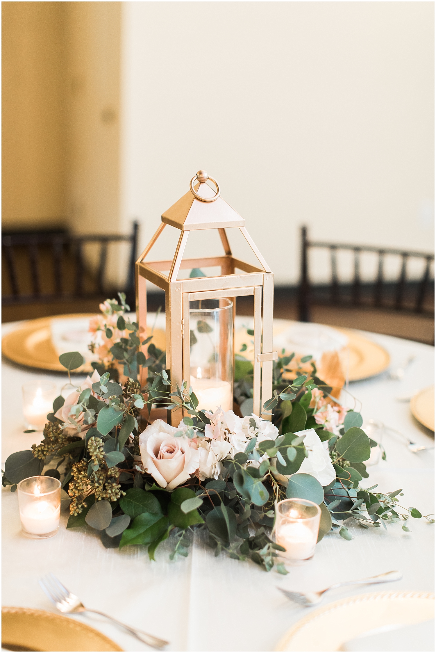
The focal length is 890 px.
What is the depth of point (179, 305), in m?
1.109
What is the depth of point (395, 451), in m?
1.311
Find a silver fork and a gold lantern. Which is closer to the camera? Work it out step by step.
Silver fork: at (77, 606), depth ≈ 95.6 cm
Gold lantern: at (208, 304), depth ≈ 121.1 cm
Comparison: 95.6 < 121.1
Answer: silver fork
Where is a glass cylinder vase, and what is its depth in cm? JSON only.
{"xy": [211, 352], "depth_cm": 122.7}
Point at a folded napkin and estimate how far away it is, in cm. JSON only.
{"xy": [72, 336], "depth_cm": 168.8}
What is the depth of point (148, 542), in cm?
103.6
